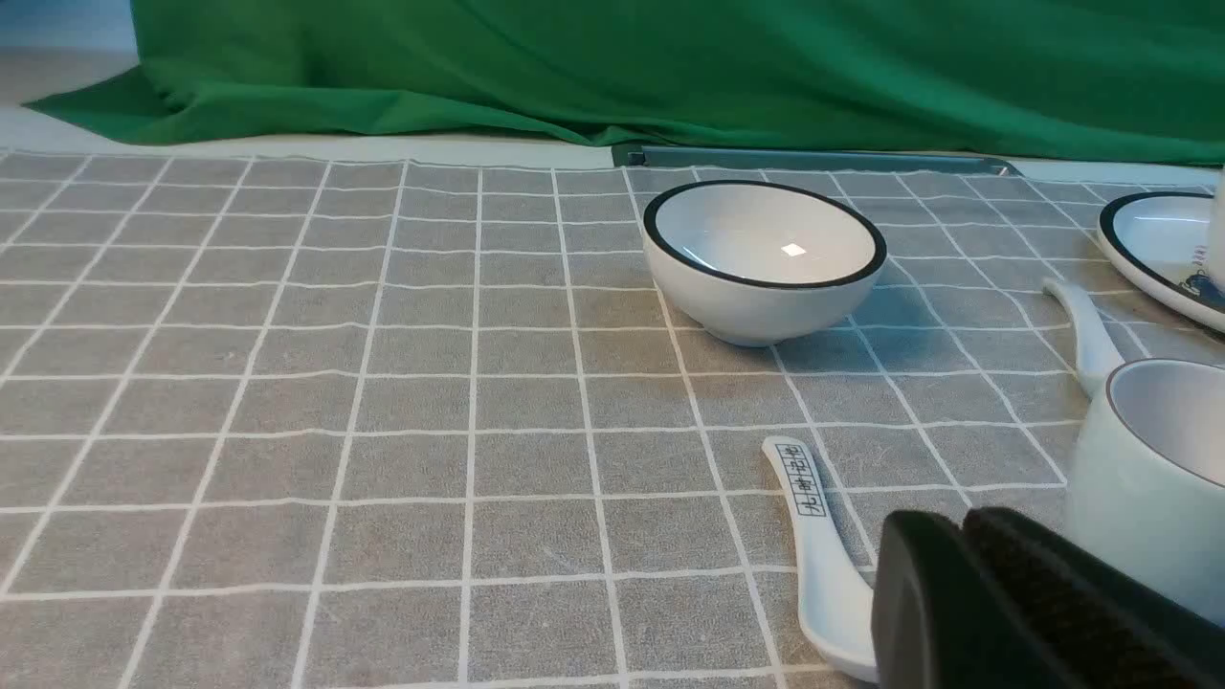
**In the real world, how wide is the bowl at (763,252) in centimeters? Reply in plain English.**
I'd put it at 10.6 centimetres.

